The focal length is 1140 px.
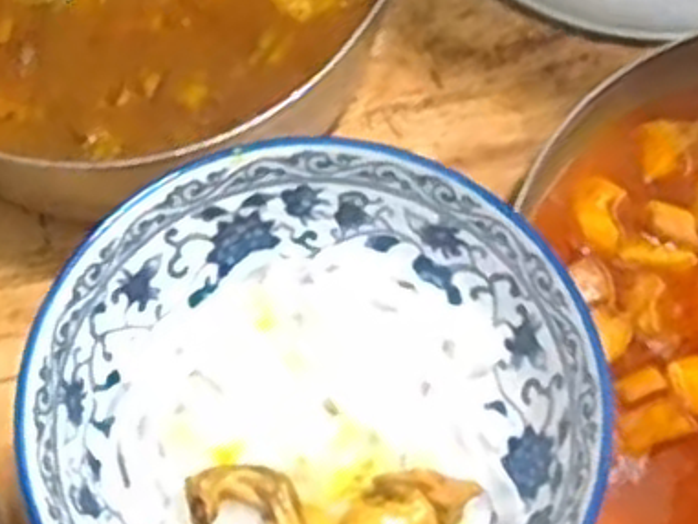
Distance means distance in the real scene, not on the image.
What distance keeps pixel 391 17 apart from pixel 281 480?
1.017 feet

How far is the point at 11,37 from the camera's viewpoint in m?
0.51

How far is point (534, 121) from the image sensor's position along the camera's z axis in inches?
22.54

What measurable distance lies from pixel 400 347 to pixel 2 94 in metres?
0.23

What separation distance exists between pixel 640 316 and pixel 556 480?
187 millimetres

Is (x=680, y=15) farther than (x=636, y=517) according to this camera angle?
Yes

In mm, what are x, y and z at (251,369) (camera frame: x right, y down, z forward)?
(-33, 36, 379)

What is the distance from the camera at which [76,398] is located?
0.36 metres

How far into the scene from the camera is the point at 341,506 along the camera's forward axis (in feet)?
1.17

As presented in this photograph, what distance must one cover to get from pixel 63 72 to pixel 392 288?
20.6cm

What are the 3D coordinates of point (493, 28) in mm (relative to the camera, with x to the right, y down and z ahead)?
(72, -118, 588)

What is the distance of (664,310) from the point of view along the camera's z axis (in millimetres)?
524

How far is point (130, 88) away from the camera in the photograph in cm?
51.0

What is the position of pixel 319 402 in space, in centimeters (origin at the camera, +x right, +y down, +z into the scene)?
(-1.0, 4.6, 37.5)

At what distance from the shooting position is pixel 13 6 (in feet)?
1.69

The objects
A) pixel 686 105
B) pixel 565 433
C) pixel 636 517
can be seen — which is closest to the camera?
pixel 565 433

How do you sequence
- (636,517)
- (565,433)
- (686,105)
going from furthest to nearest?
(686,105) → (636,517) → (565,433)

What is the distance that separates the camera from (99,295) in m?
0.36

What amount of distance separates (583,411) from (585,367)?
0.044ft

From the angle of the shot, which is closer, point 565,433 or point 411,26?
point 565,433

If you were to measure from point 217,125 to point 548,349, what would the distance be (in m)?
0.21

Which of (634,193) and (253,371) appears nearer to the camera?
(253,371)

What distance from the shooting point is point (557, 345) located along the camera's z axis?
36.2 cm
